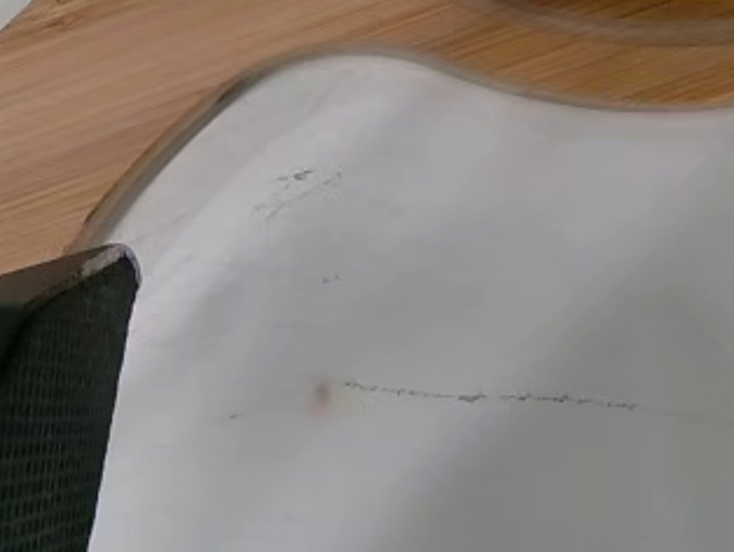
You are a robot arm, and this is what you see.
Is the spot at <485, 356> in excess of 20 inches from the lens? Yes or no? no
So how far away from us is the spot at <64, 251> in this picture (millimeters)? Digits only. 144
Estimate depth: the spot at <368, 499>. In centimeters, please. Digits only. 15.9
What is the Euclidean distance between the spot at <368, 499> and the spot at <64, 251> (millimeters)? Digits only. 65
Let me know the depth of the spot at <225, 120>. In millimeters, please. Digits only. 161
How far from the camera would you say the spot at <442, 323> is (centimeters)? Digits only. 15.9
